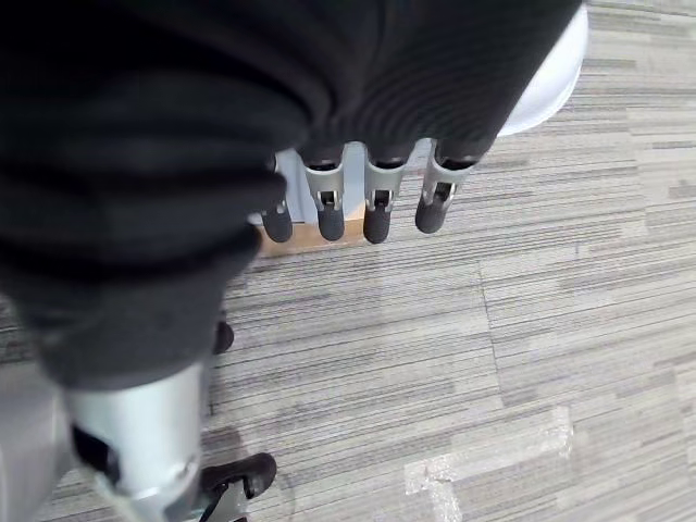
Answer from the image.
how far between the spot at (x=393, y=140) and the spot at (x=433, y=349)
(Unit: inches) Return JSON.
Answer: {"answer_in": 25.8}
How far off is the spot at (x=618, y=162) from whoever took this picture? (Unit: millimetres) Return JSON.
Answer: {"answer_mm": 820}
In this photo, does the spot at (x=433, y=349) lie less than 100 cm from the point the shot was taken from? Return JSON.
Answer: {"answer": true}
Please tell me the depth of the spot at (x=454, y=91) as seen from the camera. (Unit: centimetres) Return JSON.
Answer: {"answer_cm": 8.2}
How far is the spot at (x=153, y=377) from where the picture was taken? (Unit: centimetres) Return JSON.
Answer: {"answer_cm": 7.4}
